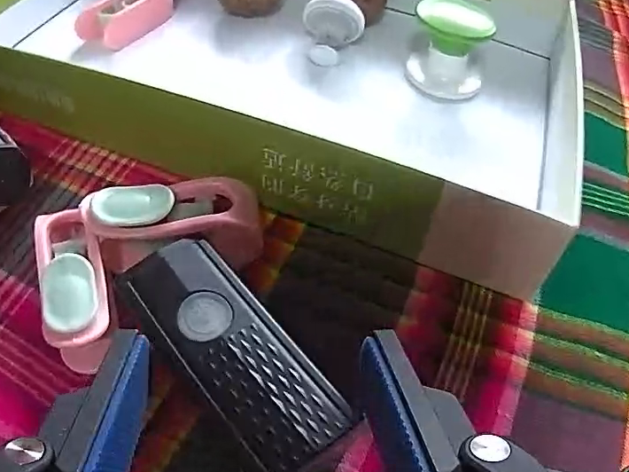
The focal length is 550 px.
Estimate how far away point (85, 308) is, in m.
0.12
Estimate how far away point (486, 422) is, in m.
0.12
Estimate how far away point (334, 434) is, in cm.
10.5
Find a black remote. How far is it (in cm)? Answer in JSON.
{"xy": [281, 411], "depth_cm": 10.7}
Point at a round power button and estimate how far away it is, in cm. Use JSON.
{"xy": [202, 315], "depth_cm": 11.8}
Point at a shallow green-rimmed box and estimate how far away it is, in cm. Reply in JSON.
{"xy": [463, 186], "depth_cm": 12.8}
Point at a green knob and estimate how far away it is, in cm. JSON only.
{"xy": [454, 22], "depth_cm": 18.9}
